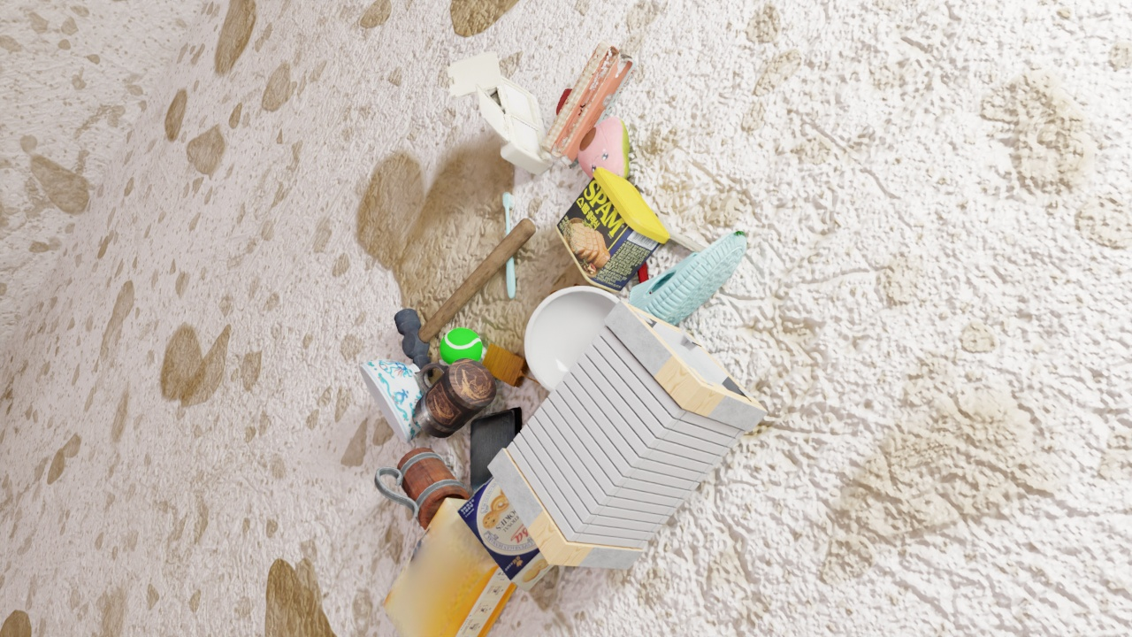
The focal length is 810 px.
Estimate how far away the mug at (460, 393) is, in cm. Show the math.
Edge pixels: (420, 398), (494, 398)
True span: about 11.0 cm
Span in pixels = 494 - 420 = 74 px
Depth = focal length * true span / span in pixels = 810 * 11.0 / 74 = 120.4 cm
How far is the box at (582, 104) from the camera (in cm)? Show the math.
Edge pixels: (619, 50), (550, 157)
True span: about 18.9 cm
Span in pixels = sqrt((619 - 550)^2 + (157 - 50)^2) = 127 px
Depth = focal length * true span / span in pixels = 810 * 18.9 / 127 = 120.5 cm
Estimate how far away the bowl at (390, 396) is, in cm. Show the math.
Edge pixels: (365, 362), (410, 440)
True span: about 14.3 cm
Span in pixels = sqrt((410 - 365)^2 + (440 - 362)^2) = 90 px
Depth = focal length * true span / span in pixels = 810 * 14.3 / 90 = 128.7 cm
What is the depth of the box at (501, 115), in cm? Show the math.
Edge pixels: (462, 59), (551, 166)
True span: about 20.9 cm
Span in pixels = sqrt((551 - 462)^2 + (166 - 59)^2) = 139 px
Depth = focal length * true span / span in pixels = 810 * 20.9 / 139 = 121.8 cm
